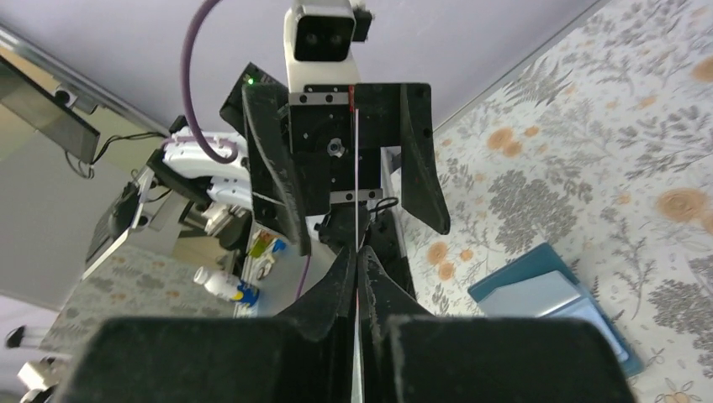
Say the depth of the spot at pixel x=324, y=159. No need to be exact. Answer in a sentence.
The spot at pixel x=324, y=159 appears at a camera distance of 11 inches.
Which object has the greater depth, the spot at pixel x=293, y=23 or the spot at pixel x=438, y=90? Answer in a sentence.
Of the spot at pixel x=293, y=23 and the spot at pixel x=438, y=90, the more remote from the camera is the spot at pixel x=438, y=90.
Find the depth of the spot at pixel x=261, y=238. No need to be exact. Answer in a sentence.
In camera coordinates, the spot at pixel x=261, y=238 has a depth of 42 inches.
